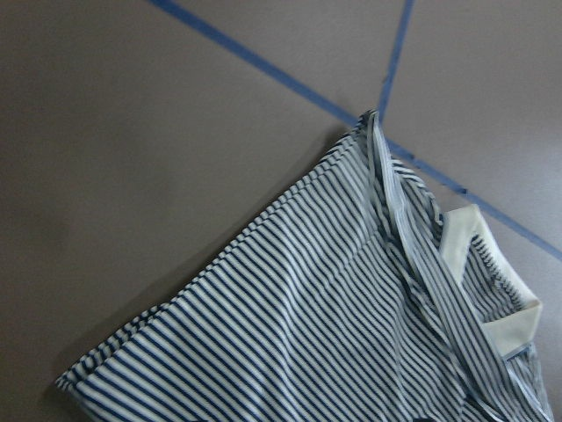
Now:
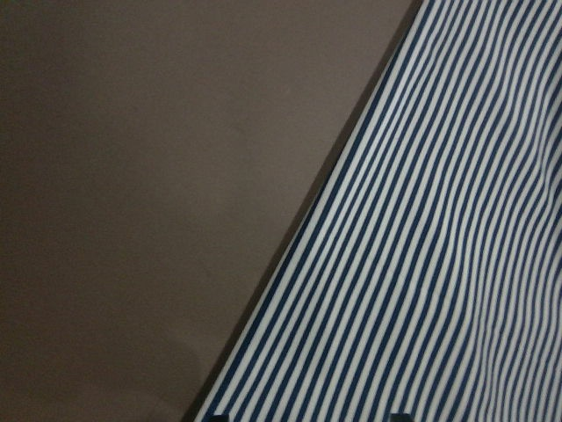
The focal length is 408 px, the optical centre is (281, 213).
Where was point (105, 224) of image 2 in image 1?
out of view
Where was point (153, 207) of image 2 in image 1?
out of view
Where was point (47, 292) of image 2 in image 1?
out of view
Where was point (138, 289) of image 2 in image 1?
out of view
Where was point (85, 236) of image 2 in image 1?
out of view
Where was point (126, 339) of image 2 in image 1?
out of view
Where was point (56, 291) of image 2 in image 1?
out of view
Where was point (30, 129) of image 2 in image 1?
out of view
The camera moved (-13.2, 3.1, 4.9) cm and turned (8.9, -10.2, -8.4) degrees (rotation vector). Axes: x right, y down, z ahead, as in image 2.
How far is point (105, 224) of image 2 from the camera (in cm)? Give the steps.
Same point in image 1: out of view, so can't triangulate
Depth ≈ 16.7 cm
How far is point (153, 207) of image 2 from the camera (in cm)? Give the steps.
Same point in image 1: out of view, so can't triangulate
Depth ≈ 17.4 cm
